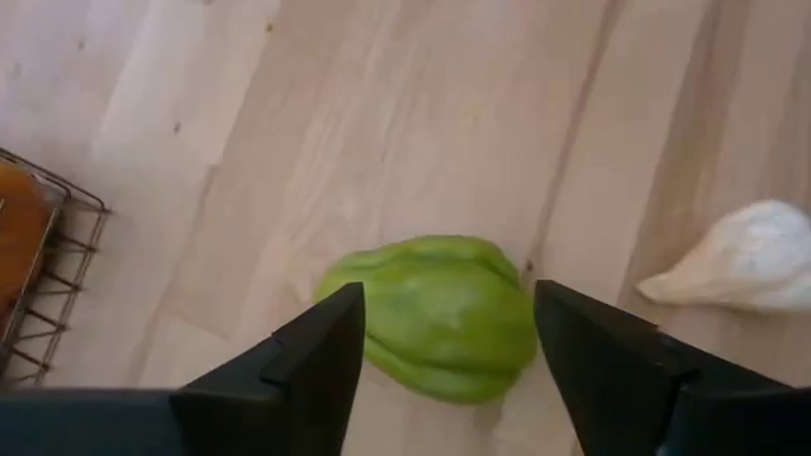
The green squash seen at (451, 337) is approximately 70 millimeters in width.
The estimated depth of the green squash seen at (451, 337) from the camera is 156 millimeters.
